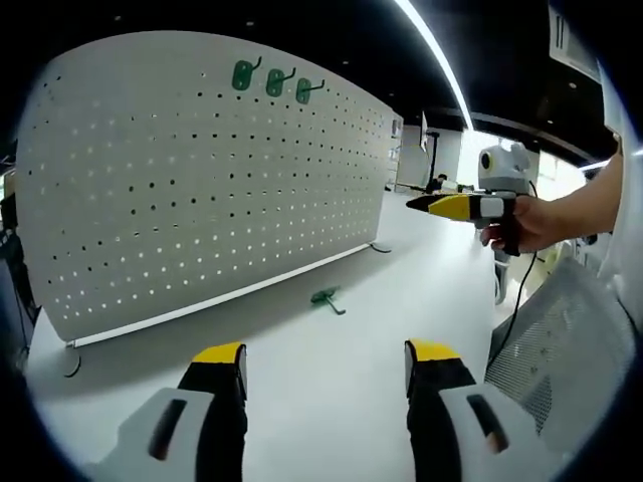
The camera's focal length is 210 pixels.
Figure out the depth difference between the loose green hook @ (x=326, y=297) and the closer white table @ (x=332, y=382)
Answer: by 13.3 centimetres
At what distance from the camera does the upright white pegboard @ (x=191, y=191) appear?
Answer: The depth is 20.8 centimetres.
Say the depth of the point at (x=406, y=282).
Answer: 39.8 centimetres from the camera.
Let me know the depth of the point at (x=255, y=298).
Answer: Looks like 30.9 centimetres.
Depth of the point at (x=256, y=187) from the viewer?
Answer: About 27.3 centimetres from the camera.
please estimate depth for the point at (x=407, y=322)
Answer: 28.7 centimetres or so.
